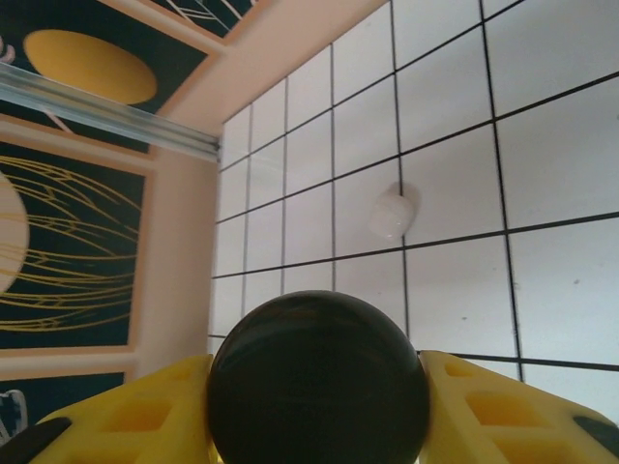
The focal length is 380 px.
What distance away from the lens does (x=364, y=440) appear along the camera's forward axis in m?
0.073

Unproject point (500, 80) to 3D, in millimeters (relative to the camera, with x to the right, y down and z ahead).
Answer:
(167, -136, 331)

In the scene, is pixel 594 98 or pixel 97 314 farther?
pixel 97 314

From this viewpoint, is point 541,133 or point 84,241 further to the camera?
point 84,241

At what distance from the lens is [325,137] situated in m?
0.501

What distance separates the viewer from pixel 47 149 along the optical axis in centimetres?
61.9

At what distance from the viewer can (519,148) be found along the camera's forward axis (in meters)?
0.310

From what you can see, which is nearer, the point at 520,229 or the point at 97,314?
the point at 520,229

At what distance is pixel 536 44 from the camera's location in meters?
0.312

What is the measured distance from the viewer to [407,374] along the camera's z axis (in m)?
0.076

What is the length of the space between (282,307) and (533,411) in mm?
50

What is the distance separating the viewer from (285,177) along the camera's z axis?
0.555m

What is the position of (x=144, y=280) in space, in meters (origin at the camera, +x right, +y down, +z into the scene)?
(-0.294, 0.080, 0.681)

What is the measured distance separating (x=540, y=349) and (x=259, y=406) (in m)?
0.276

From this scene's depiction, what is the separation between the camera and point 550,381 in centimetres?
27.0

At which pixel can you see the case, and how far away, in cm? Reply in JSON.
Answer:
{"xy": [319, 377], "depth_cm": 7.5}

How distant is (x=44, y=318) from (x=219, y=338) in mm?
265

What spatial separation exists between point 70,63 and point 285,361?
673 mm
